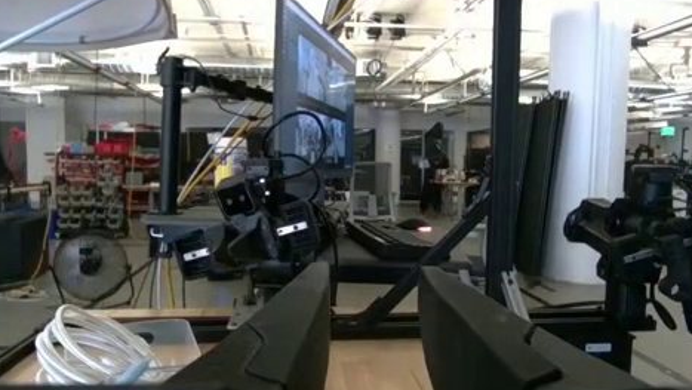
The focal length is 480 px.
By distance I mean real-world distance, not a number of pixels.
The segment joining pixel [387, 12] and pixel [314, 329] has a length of 4633 mm.
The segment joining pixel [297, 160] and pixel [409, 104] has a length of 3898 mm.
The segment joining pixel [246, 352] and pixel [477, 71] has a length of 4607 mm.
